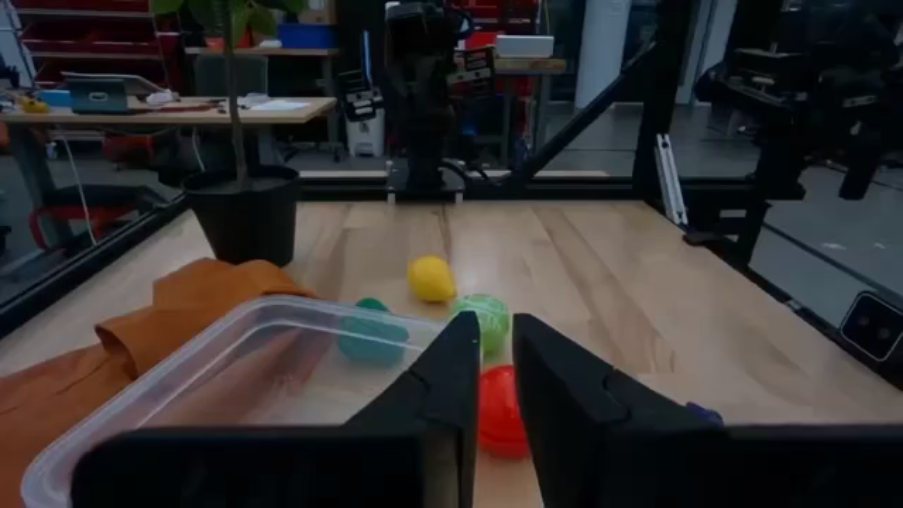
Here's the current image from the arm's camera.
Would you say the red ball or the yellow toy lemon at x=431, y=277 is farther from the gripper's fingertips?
yellow toy lemon
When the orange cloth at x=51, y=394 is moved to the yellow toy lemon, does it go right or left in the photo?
right
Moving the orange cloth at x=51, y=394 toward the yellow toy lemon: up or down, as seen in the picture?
up
